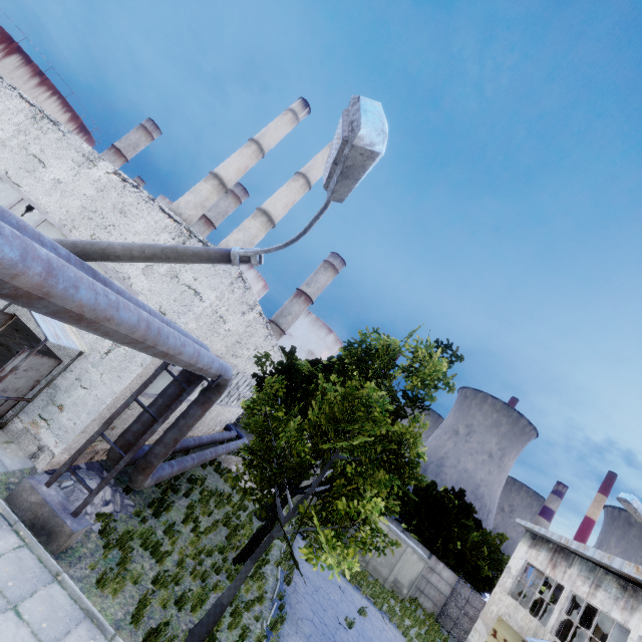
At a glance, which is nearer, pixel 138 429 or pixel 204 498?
pixel 138 429

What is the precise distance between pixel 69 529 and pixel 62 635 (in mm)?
1916

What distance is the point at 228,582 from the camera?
1067 centimetres

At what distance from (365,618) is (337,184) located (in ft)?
69.7

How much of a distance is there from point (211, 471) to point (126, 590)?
10594mm

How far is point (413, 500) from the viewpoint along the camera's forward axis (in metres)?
31.0

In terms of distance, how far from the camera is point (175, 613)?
319 inches

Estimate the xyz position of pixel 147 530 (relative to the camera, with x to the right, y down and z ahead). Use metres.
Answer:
(-5.25, 6.35, 9.74)

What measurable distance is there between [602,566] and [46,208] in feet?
105

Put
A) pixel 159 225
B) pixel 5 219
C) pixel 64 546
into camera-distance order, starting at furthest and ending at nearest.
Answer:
pixel 159 225
pixel 64 546
pixel 5 219

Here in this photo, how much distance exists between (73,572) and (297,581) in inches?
415

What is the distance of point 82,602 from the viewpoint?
6.54 meters

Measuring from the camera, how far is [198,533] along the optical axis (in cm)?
1102

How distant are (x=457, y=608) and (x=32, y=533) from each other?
3228cm

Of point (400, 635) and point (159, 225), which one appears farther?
point (400, 635)

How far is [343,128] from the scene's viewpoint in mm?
2580

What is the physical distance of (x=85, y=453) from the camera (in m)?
10.2

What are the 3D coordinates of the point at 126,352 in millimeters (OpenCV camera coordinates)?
(-5938, 967, 9820)

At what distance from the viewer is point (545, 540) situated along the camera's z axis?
22250mm

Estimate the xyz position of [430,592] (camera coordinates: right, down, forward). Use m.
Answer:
(9.13, 22.56, 26.69)

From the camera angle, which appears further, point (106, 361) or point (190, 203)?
point (190, 203)

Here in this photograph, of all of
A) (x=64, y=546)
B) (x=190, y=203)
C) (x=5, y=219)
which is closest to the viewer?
(x=5, y=219)

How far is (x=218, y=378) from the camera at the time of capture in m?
8.45
